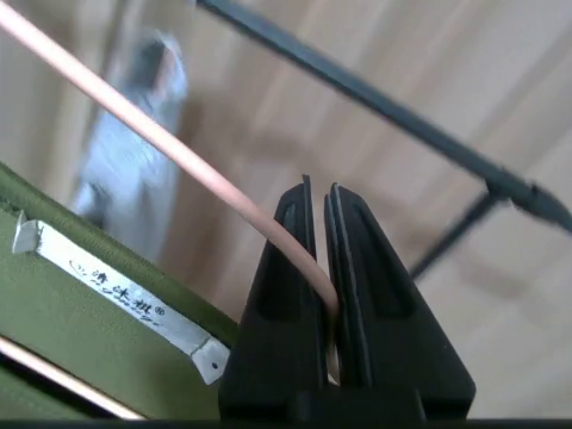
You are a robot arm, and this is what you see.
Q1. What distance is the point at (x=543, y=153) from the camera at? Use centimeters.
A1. It's 61 cm away.

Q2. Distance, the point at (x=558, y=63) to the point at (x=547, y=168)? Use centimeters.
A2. Around 18 cm, point to point.

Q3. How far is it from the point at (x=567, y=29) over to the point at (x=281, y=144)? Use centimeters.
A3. Roughly 43 cm in a straight line.

